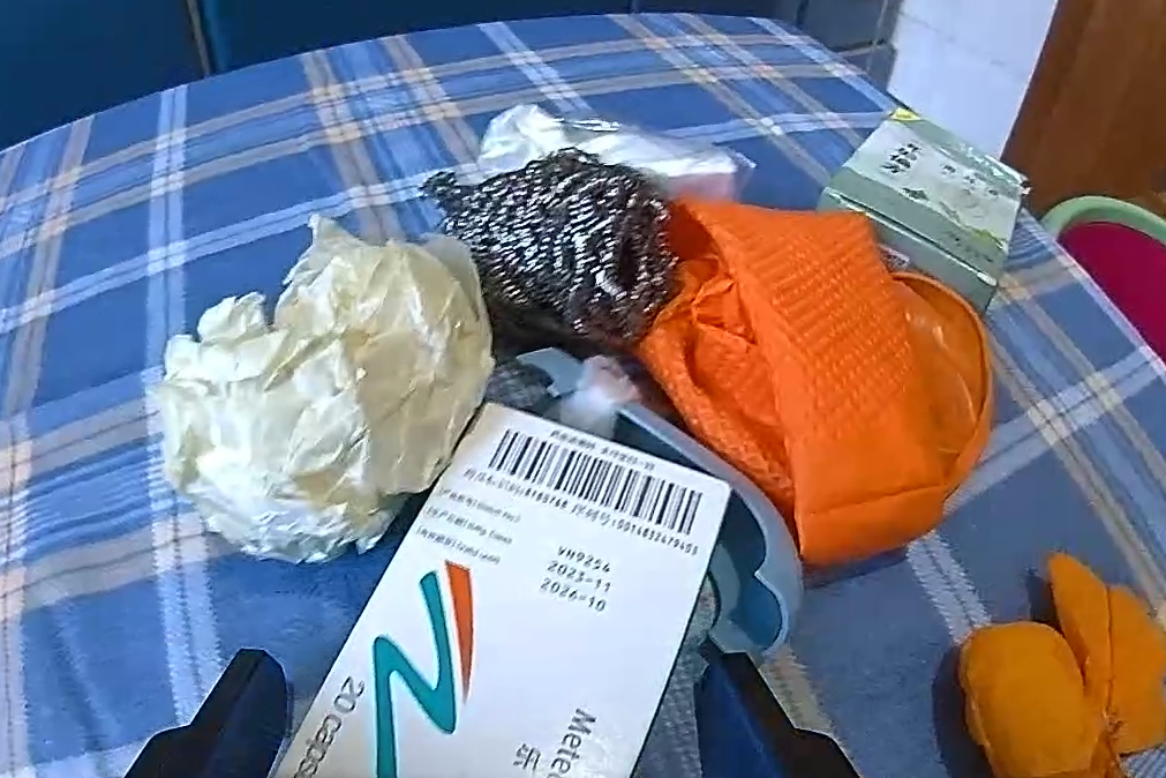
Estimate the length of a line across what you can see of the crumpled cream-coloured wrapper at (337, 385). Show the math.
Physical span ≈ 6.3 cm
Endpoints: (194, 507), (473, 271)
Span in pixels = √((473 − 194)² + (507 − 271)²) = 365 px
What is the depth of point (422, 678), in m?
0.10
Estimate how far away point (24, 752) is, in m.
0.11
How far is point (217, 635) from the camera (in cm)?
12.8
